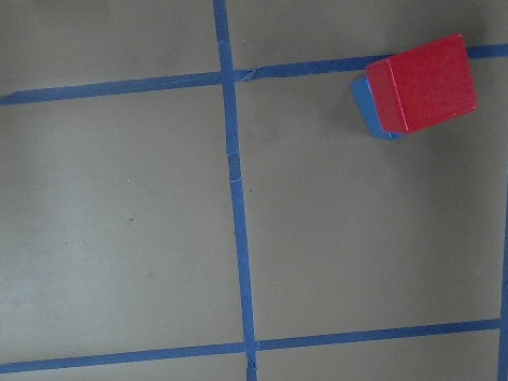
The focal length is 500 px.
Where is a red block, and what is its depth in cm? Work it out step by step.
Pixel: (423, 82)
Edges: (375, 103), (469, 70)
Size in pixels = √((469 − 375)² + (103 − 70)²) = 100 px
Actual size ≈ 6.3 cm
Distance from the camera = focal length × actual size ÷ size in pixels = 500 × 6.3 ÷ 100 = 31.5 cm
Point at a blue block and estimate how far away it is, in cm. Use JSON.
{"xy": [366, 107], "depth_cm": 39.0}
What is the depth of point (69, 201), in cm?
43.0
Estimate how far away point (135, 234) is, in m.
0.438
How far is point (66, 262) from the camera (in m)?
0.443
